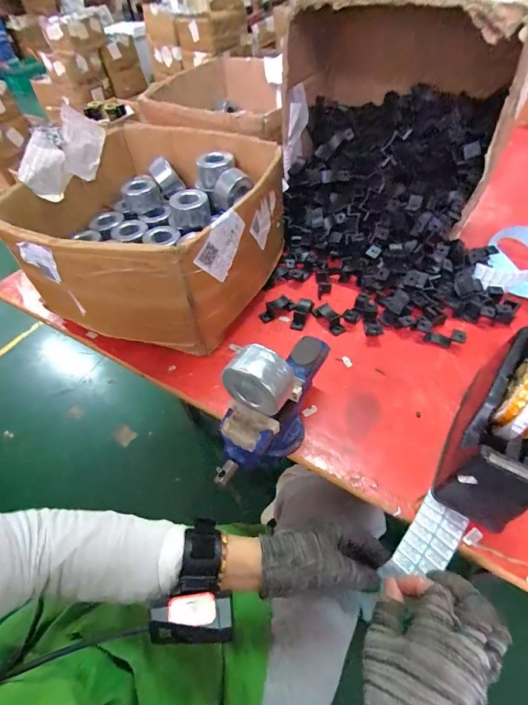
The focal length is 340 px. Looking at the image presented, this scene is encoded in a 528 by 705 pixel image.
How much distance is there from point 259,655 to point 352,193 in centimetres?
69.1

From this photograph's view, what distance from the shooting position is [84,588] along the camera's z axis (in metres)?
0.28

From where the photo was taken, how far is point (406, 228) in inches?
22.76

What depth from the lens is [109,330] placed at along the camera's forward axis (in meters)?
0.51

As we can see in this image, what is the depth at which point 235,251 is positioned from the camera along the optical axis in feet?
1.50

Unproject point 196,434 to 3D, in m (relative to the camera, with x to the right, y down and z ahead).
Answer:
(-0.279, 0.348, 1.370)

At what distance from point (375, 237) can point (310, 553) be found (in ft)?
1.65

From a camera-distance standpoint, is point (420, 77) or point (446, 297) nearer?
point (446, 297)

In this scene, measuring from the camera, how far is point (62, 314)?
0.54 metres

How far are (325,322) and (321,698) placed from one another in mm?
466

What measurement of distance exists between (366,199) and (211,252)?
0.34 metres

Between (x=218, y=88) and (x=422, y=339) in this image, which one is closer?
(x=422, y=339)

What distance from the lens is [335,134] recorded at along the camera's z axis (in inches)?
26.25

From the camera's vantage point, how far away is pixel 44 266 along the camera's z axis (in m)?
0.45

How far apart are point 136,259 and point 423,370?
389 mm

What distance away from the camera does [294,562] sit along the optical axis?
0.29 metres

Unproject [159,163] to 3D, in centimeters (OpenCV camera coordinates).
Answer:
(-18.7, -33.0, 63.4)

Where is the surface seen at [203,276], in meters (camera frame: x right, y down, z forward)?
(-0.074, -0.089, 0.424)

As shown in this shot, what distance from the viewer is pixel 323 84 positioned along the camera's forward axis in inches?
26.13

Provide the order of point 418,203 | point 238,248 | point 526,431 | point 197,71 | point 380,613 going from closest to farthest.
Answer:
point 380,613
point 526,431
point 238,248
point 418,203
point 197,71

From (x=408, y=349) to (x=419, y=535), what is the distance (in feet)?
0.82

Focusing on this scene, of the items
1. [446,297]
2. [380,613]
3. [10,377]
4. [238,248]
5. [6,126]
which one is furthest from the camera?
[6,126]

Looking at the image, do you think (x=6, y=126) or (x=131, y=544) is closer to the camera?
(x=131, y=544)
